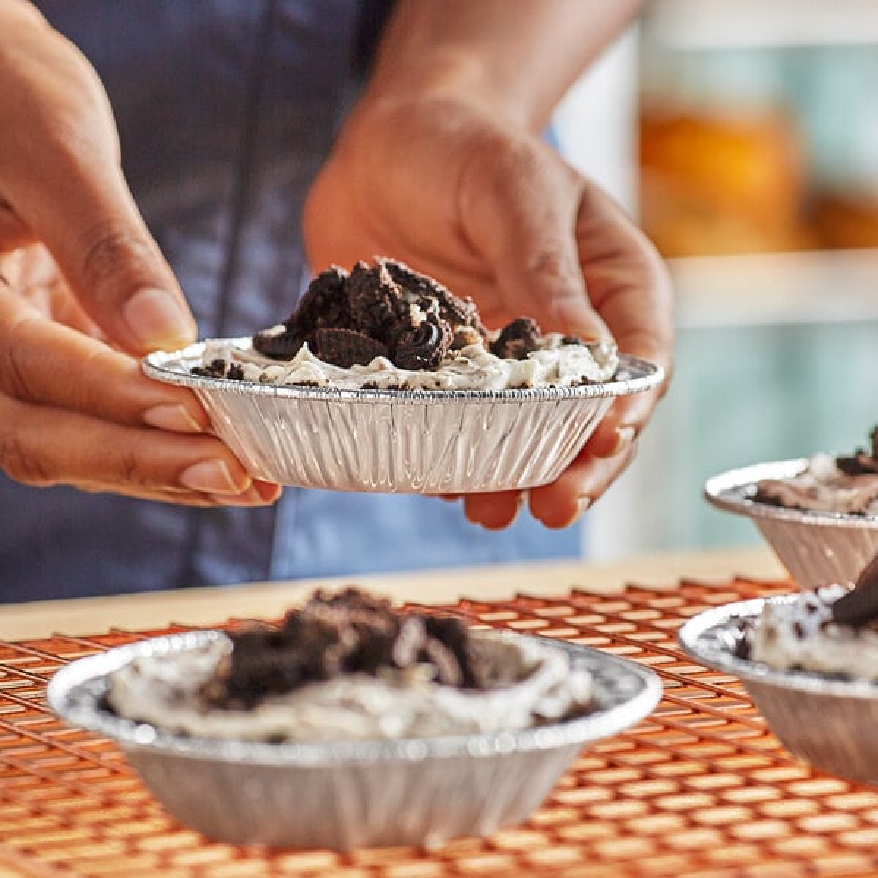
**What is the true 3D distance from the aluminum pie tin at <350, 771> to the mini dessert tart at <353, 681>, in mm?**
21mm

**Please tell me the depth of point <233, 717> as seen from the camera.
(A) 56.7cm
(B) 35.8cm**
A

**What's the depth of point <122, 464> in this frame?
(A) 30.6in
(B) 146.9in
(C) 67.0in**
A

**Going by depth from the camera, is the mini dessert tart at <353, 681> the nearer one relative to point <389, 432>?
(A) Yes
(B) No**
A

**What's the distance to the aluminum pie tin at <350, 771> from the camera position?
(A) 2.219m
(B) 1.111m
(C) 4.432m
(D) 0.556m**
D

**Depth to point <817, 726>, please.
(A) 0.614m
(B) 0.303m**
A

